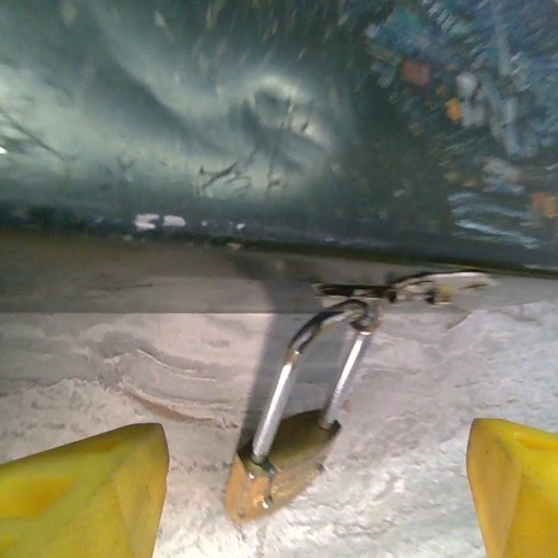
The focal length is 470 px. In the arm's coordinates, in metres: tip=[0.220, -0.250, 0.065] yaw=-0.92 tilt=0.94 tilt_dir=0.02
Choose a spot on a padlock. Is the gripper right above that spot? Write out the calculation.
Padlock: pixel (287, 450)
Spot straight below the gripper: (252, 439)
Offset right in the image ≈ 0.012 m
Offset up in the image ≈ -0.003 m
Image right, in the arm's axes = (cos(yaw), sin(yaw)) = (cos(-0.92), sin(-0.92)) = (0.606, -0.796)
Image up, in the arm's axes = (-sin(yaw), cos(yaw)) = (0.796, 0.606)
Move = offset right × image right + offset up × image up = 0.012 × (0.606, -0.796) + (-0.003) × (0.796, 0.606) = (0.005, -0.011) m
Goal = tip + move = (0.220, -0.250) + (0.005, -0.011) = (0.225, -0.261) m
Length of the move = √(0.005² + (-0.011)²) = 0.012 m
Lined up (within 0.02 m)? 0.012 < 0.02, so yes
